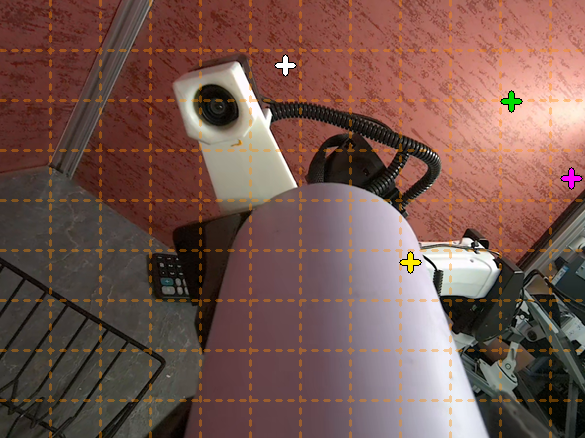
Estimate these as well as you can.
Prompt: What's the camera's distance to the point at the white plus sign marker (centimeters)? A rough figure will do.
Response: 71

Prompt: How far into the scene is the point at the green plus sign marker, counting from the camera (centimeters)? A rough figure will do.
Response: 65

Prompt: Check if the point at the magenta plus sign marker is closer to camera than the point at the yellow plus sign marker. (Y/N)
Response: N

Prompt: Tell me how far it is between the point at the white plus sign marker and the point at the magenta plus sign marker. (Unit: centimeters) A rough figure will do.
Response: 69

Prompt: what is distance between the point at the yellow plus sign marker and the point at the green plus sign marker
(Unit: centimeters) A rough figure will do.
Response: 75

